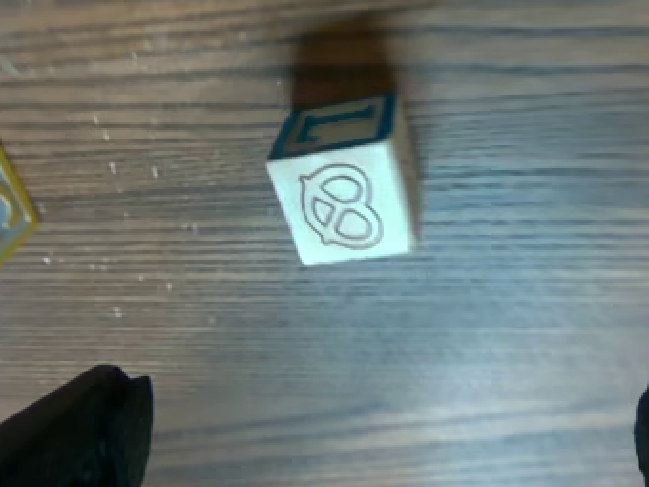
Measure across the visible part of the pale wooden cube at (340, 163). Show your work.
Real span ≈ 3.8 cm
Endpoints: (331, 105), (357, 258)
Span in pixels = √((357 − 331)² + (258 − 105)²) = 155 px
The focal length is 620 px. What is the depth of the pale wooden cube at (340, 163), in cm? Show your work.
Distance from the camera = focal length × real span / span in pixels = 620 × 3.8 / 155 = 15.2 cm
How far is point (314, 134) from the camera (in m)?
0.15
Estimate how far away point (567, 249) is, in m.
0.18
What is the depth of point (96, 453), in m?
0.08
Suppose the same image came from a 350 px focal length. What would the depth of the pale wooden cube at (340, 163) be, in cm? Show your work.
Distance from the camera = focal length × real span / span in pixels = 350 × 3.8 / 155 = 8.6 cm
